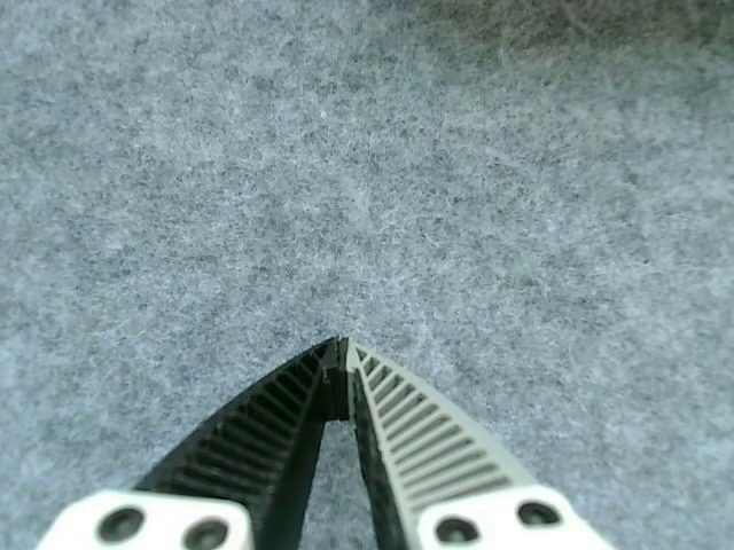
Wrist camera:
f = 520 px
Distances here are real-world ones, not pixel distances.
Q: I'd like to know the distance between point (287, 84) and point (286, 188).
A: 25 millimeters
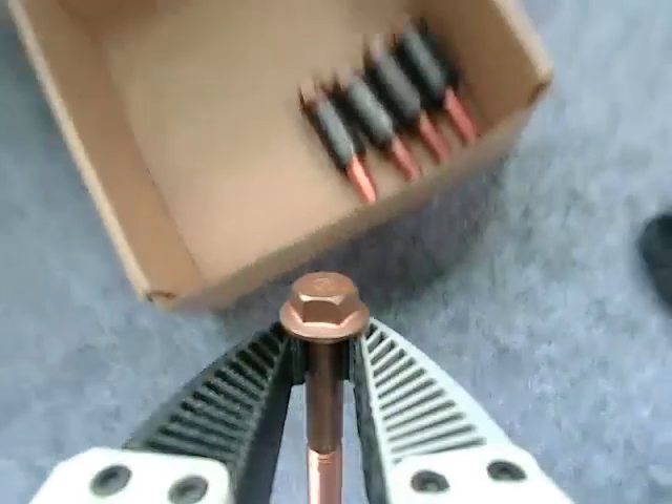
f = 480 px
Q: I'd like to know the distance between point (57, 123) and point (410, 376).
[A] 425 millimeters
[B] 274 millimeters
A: [B] 274 millimeters
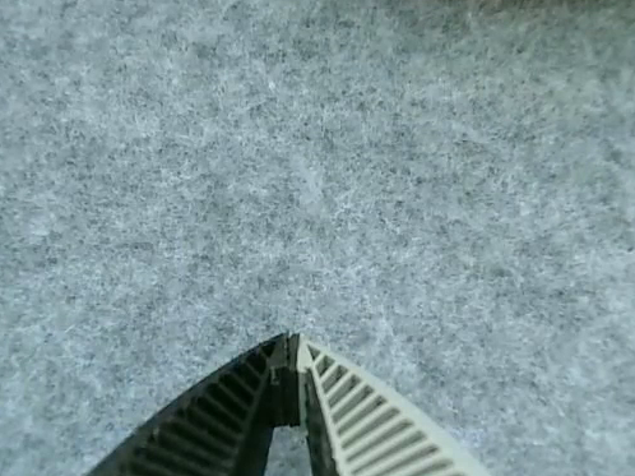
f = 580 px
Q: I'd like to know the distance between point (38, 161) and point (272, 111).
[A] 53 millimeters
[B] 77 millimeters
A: [A] 53 millimeters
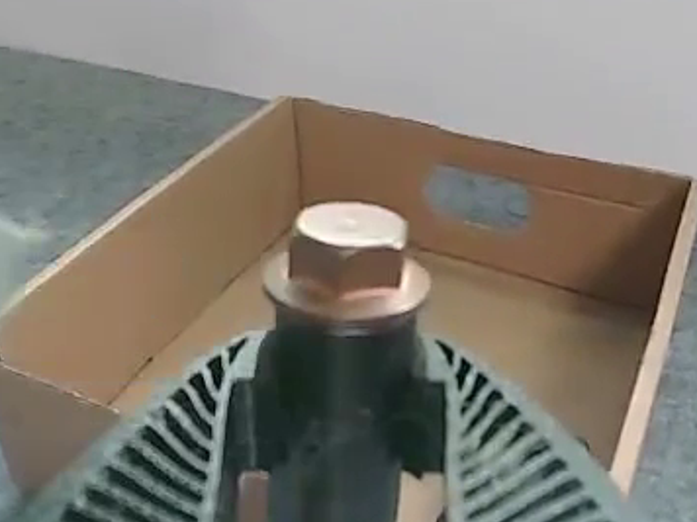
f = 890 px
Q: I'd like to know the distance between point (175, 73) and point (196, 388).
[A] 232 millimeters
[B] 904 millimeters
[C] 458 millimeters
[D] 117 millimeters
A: [C] 458 millimeters
